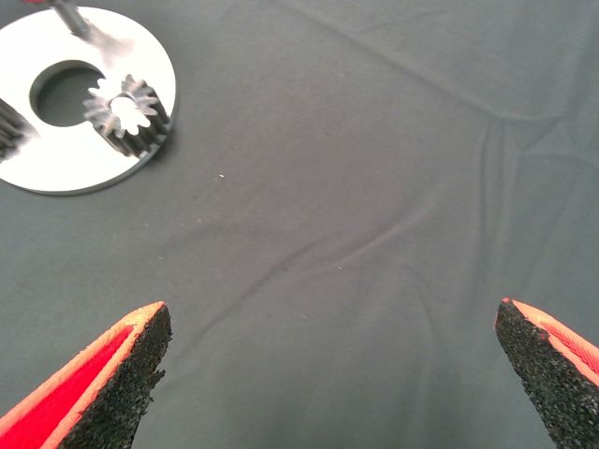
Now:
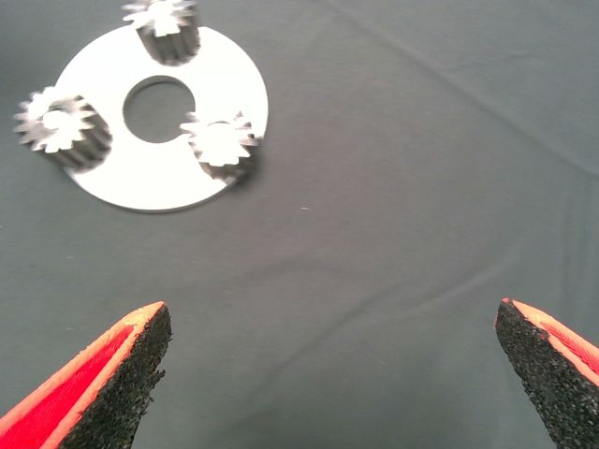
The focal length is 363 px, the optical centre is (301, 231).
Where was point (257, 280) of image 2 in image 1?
[177, 248]
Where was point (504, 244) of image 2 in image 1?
[420, 193]
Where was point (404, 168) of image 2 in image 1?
[318, 129]
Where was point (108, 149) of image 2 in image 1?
[19, 136]
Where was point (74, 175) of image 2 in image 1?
out of view
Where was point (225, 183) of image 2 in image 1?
[138, 159]
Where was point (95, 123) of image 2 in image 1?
[1, 111]
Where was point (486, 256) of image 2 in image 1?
[403, 206]
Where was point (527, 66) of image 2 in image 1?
[435, 22]
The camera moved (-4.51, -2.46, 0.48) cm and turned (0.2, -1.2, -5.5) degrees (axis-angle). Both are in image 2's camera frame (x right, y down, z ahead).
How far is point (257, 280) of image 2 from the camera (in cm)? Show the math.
In image 1: (177, 248)
Lens distortion: small
Corrected for the turn = (177, 248) rotated by (-0.2, 1.2, 5.5) degrees = (184, 238)
Parallax in x = 184 − 257 = -73 px
Pixels from centre = 184 − 301 = -117 px
Depth = (focal length × move right − pixels from centre × move ahead) ÷ parallax = (363 × (-4.51) − (-117) × 0.48) ÷ (-73) = (-1637.13 − (-56.16)) ÷ (-73) = -1580.97 ÷ (-73) = 21.7 cm
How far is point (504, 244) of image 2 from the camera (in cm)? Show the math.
In image 1: (420, 193)
Lens distortion: small
Corrected for the turn = (420, 193) rotated by (-0.2, 1.2, 5.5) degrees = (431, 206)
Parallax in x = 431 − 504 = -73 px
Pixels from centre = 431 − 301 = 130 px
Depth = (focal length × move right − pixels from centre × move ahead) ÷ parallax = (363 × (-4.51) − 130 × 0.48) ÷ (-73) = (-1637.13 − 62.4) ÷ (-73) = -1699.53 ÷ (-73) = 23.3 cm
